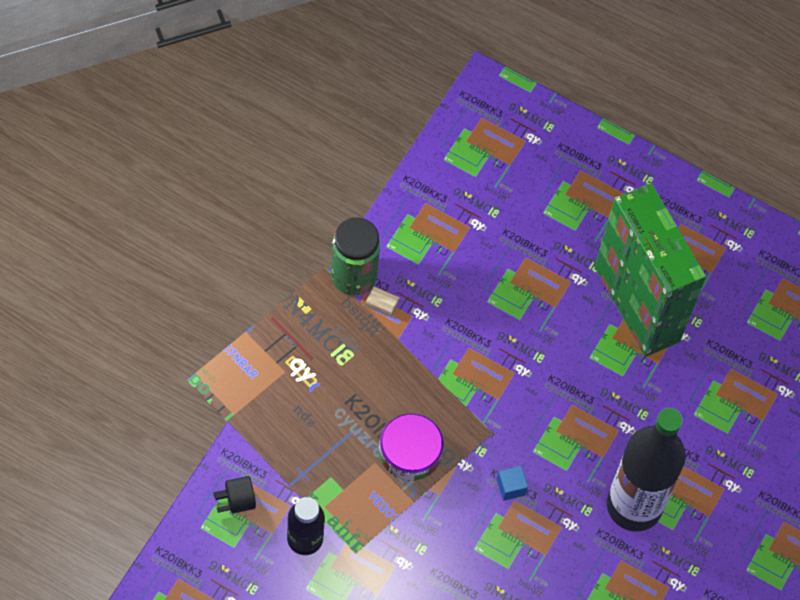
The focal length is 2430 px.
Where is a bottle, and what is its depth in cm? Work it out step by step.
Location: (305, 526)
Endpoints: (287, 526), (323, 526)
Span in the image = 323 - 287 = 36 px
Real span ≈ 4.6 cm
Depth = focal length * real span / span in the image = 2430 * 4.6 / 36 = 310.5 cm
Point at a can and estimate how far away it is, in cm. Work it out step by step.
Location: (411, 446)
Endpoints: (406, 479), (416, 414)
Span in the image = sqrt((416 - 406)^2 + (479 - 414)^2) = 66 px
Real span ≈ 8.8 cm
Depth = focal length * real span / span in the image = 2430 * 8.8 / 66 = 324.0 cm
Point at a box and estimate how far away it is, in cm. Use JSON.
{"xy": [649, 269], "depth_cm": 315.5}
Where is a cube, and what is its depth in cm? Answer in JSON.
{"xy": [512, 483], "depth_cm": 318.9}
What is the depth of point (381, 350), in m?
3.29
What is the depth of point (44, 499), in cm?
388.7
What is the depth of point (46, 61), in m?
4.00
